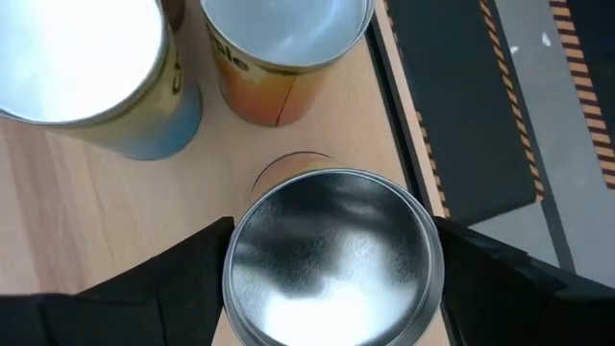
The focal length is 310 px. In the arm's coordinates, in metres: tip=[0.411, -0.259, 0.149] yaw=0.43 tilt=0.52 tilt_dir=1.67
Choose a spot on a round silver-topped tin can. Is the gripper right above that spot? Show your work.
Round silver-topped tin can: pixel (331, 255)
Going straight down, the gripper lands at: (337, 226)
Error right in the picture ~ -0.006 m
Error up in the picture ~ -0.007 m
Picture right, in the arm's axes = (cos(yaw), sin(yaw)) = (cos(0.43), sin(0.43)) = (0.909, 0.417)
Picture up, in the arm's axes = (-sin(yaw), cos(yaw)) = (-0.417, 0.909)
Move = error right * picture right + error up * picture up = -0.006 * (0.909, 0.417) + (-0.007) * (-0.417, 0.909) = (-0.003, -0.009) m
New position = tip + move = (0.411, -0.259) + (-0.003, -0.009) = (0.408, -0.268) m
Length of the move = sqrt((-0.003)**2 + (-0.009)**2) = 0.009 m
Lined up (within 0.02 m)? 0.009 < 0.02, so yes
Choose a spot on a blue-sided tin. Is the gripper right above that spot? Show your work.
Blue-sided tin: pixel (78, 58)
Going straight down, the gripper lands at: (337, 226)
Error right in the picture ~ -0.087 m
Error up in the picture ~ 0.057 m
Picture right, in the arm's axes = (cos(yaw), sin(yaw)) = (cos(0.43), sin(0.43)) = (0.909, 0.417)
Picture up, in the arm's axes = (-sin(yaw), cos(yaw)) = (-0.417, 0.909)
Move = error right * picture right + error up * picture up = -0.087 * (0.909, 0.417) + 0.057 * (-0.417, 0.909) = (-0.103, 0.016) m
New position = tip + move = (0.411, -0.259) + (-0.103, 0.016) = (0.308, -0.243) m
Length of the move = sqrt((-0.103)**2 + 0.016**2) = 0.104 m
Lined up (within 0.02 m)? 0.104 >= 0.02, so no
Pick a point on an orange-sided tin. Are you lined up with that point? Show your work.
Orange-sided tin: pixel (279, 43)
Going straight down, the gripper lands at: (337, 226)
Error right in the picture ~ -0.022 m
Error up in the picture ~ 0.065 m
Picture right, in the arm's axes = (cos(yaw), sin(yaw)) = (cos(0.43), sin(0.43)) = (0.909, 0.417)
Picture up, in the arm's axes = (-sin(yaw), cos(yaw)) = (-0.417, 0.909)
Move = error right * picture right + error up * picture up = -0.022 * (0.909, 0.417) + 0.065 * (-0.417, 0.909) = (-0.047, 0.050) m
New position = tip + move = (0.411, -0.259) + (-0.047, 0.050) = (0.364, -0.209) m
Length of the move = sqrt((-0.047)**2 + 0.050**2) = 0.069 m
Lined up (within 0.02 m)? 0.069 >= 0.02, so no
